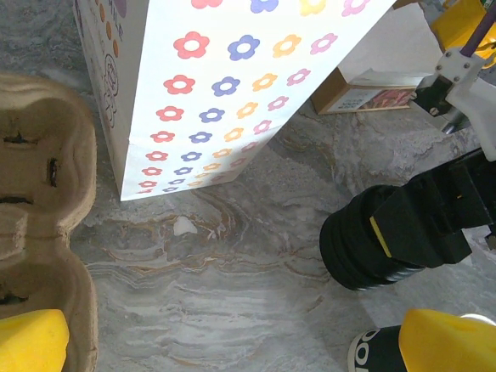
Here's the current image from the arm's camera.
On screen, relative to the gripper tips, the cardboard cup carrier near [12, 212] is higher.
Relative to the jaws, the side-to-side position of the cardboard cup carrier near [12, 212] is 13.2 cm left.
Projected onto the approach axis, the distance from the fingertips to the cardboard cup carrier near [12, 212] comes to 10.5 cm.
